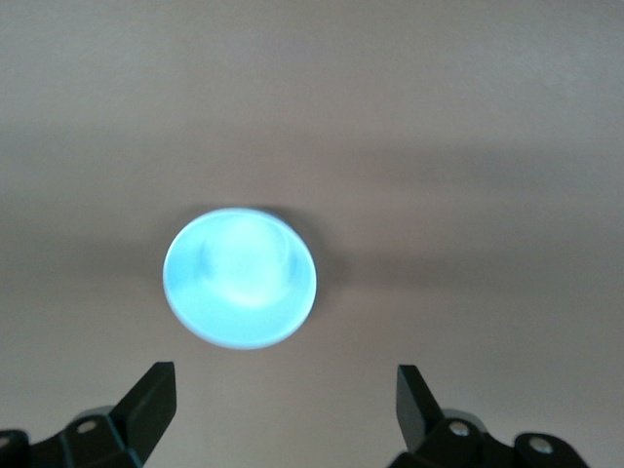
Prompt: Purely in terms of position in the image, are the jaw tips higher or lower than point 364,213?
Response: lower

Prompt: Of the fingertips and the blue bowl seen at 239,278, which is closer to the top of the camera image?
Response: the blue bowl seen at 239,278

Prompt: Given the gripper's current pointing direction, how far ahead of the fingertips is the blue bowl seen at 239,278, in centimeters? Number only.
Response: 17.6

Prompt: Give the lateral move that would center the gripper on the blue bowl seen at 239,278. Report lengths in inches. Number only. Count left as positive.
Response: 2.2

